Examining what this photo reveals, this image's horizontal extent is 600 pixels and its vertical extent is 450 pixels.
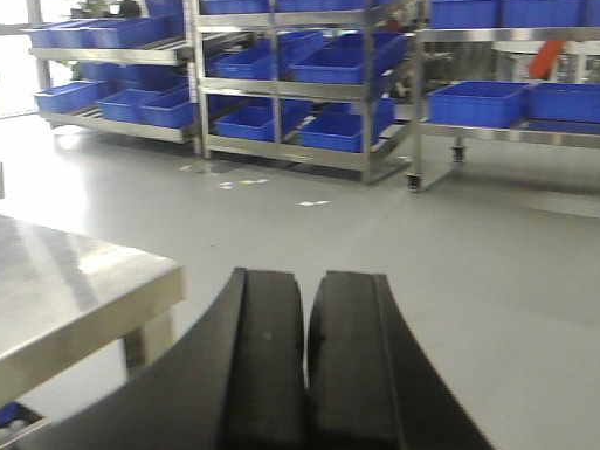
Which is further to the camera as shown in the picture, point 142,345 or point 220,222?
point 220,222

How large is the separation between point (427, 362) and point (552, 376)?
5.430 ft

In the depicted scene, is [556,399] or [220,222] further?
[220,222]

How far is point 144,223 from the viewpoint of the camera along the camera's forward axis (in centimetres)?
267.9

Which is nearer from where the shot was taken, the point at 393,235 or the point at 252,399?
the point at 252,399

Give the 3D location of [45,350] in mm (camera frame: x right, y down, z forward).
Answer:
(-197, 96, 455)

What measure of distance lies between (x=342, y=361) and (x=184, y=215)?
8.937ft

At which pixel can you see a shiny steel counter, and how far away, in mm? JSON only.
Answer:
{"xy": [36, 292], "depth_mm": 516}

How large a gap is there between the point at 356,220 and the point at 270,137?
100.3 cm

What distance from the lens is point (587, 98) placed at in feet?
8.92

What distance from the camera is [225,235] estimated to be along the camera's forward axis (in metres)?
2.51

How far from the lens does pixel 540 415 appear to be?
4.745ft

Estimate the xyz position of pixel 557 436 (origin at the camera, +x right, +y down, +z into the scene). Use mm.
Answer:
(586, 481, 1384)

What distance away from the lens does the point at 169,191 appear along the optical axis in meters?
3.08

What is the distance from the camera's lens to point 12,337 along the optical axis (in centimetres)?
45.0

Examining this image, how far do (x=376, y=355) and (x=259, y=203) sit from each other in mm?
2771

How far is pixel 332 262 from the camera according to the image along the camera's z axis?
2243 millimetres

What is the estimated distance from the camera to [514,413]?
1458 millimetres
